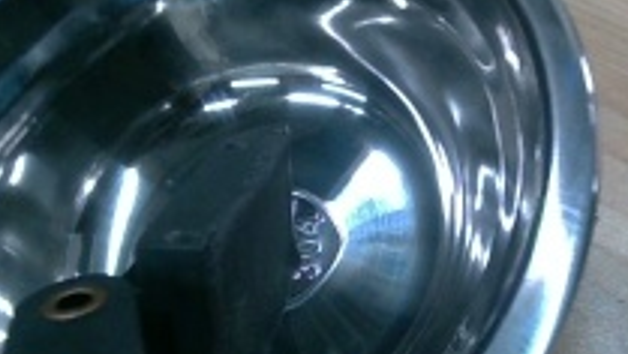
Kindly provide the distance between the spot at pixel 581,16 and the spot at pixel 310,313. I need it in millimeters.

97 mm

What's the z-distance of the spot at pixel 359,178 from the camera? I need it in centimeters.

That's 12.9 cm.

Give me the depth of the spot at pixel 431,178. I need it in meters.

Around 0.117 m.

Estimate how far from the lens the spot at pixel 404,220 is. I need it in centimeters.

Depth: 12.0 cm.

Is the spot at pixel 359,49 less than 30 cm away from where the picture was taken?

Yes

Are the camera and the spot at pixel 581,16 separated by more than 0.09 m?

Yes

